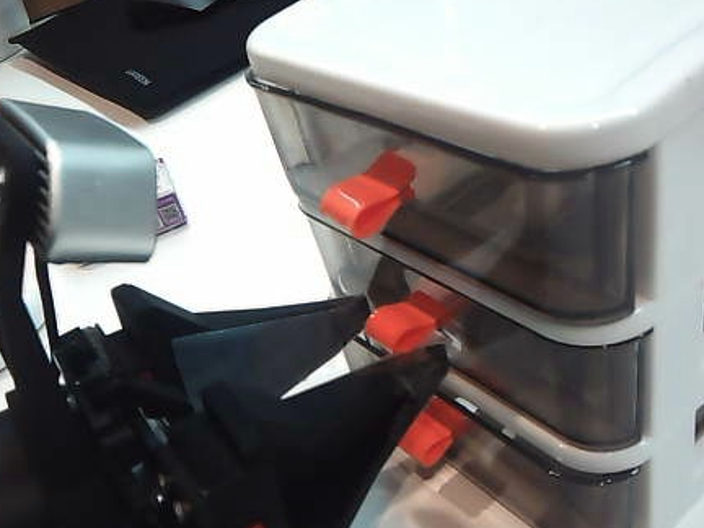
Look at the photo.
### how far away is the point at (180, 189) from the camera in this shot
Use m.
0.505 metres

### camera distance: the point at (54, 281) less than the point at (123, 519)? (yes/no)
no

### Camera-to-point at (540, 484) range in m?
0.231 metres

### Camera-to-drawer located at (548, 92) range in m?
0.159 metres

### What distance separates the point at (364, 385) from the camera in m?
0.200 metres

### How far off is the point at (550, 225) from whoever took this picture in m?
0.166 metres

